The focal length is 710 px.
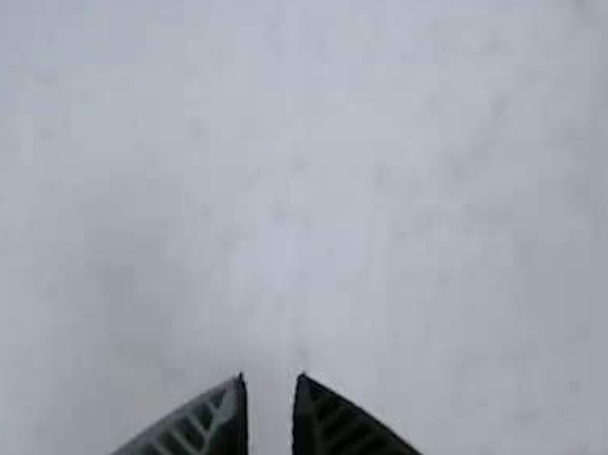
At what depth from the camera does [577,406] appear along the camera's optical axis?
0.16 metres

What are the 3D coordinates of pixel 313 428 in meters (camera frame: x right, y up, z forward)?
(0.002, -0.034, 0.119)

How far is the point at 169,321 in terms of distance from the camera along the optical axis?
208mm

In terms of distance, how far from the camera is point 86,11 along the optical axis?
273mm

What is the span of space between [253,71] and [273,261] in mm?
68

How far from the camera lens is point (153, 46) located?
0.25 metres

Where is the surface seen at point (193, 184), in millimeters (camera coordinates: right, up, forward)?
(-35, 14, 225)

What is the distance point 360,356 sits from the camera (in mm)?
185

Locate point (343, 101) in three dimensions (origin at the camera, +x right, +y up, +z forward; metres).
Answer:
(0.012, 0.038, 0.219)

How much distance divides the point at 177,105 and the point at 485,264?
0.382ft

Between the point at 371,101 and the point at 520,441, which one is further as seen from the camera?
the point at 371,101

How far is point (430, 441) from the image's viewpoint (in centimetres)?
17.1

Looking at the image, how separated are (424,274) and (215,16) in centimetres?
12.2

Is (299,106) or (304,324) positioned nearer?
(304,324)

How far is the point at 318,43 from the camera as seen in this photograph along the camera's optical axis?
0.23 meters

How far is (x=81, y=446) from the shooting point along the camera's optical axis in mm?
201

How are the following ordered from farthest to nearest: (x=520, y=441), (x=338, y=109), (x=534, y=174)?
(x=338, y=109) > (x=534, y=174) > (x=520, y=441)

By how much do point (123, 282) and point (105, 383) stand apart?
31mm

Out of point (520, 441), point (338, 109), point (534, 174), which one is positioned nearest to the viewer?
point (520, 441)

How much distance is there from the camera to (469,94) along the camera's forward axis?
20.6 cm

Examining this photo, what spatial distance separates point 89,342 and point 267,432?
6.6 centimetres
